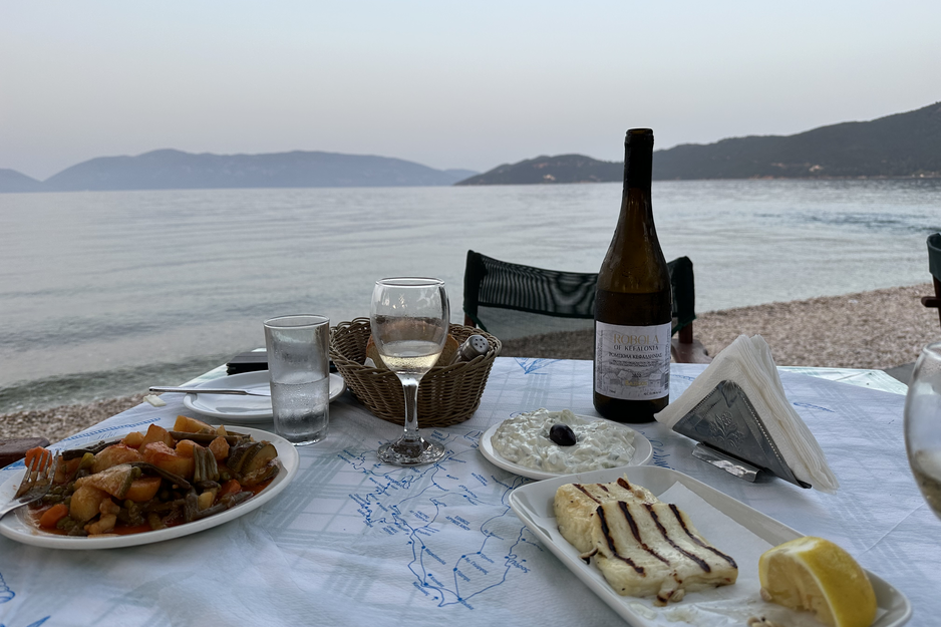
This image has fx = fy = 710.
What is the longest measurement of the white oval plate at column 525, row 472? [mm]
146 millimeters.
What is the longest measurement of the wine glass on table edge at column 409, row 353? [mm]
164 millimeters.
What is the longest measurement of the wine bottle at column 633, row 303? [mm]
305 millimeters.
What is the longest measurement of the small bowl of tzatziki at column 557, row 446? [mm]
150 millimeters.
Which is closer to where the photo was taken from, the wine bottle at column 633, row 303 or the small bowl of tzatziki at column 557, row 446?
The small bowl of tzatziki.
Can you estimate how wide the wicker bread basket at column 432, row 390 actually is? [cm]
15.6 centimeters.
